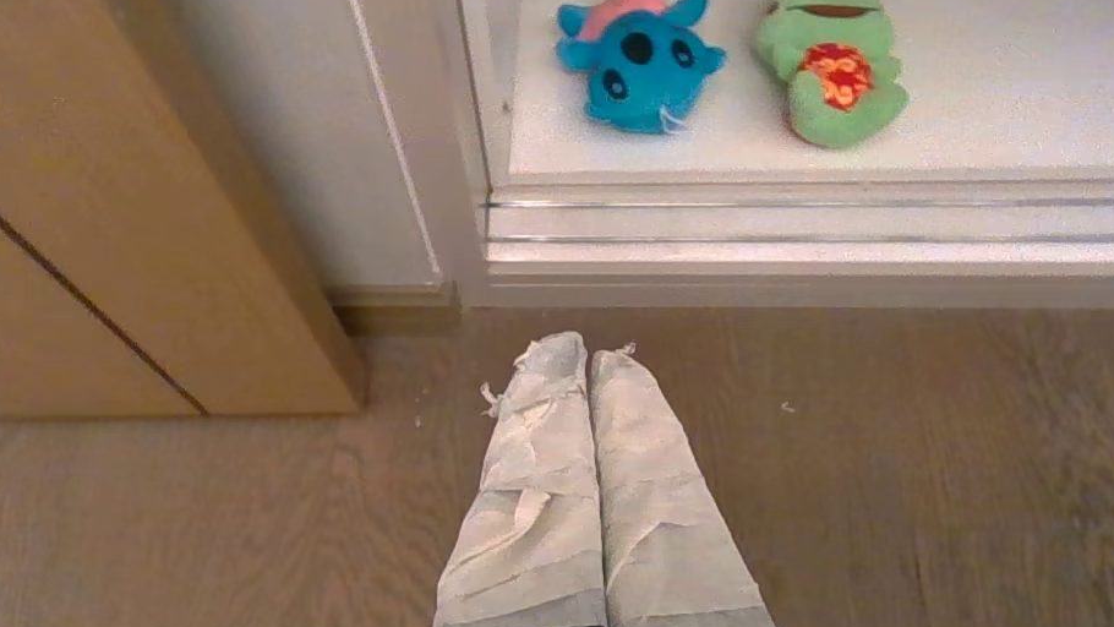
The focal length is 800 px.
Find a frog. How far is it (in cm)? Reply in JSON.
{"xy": [826, 31], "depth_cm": 77.5}
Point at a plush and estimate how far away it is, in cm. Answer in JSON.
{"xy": [646, 61], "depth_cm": 78.7}
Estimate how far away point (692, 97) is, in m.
0.799
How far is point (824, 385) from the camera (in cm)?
80.0
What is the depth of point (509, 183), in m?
0.843
